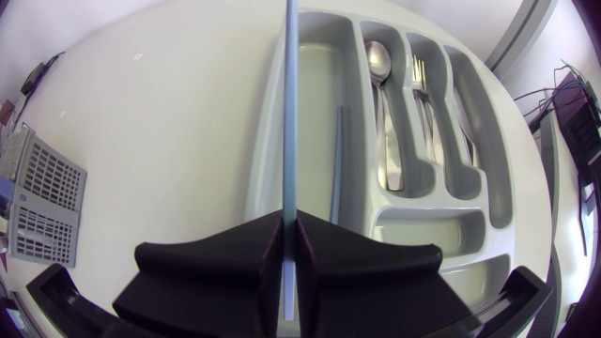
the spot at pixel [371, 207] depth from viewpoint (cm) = 14.0
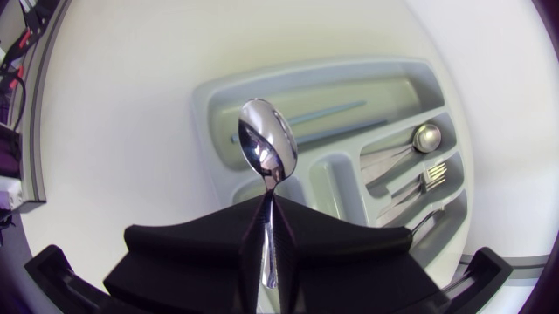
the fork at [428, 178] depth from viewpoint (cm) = 23.5
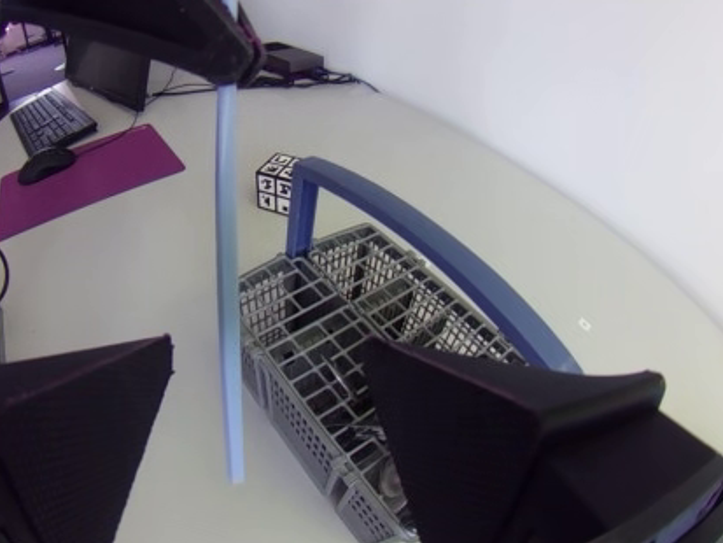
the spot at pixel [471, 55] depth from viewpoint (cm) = 70.1
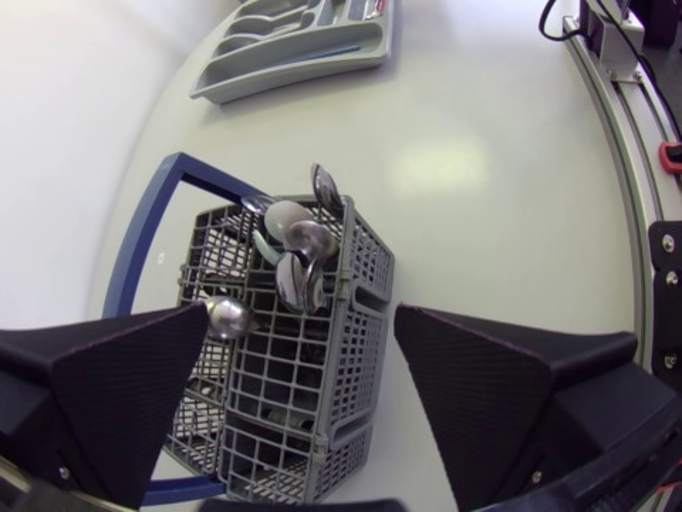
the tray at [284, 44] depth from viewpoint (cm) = 43.1
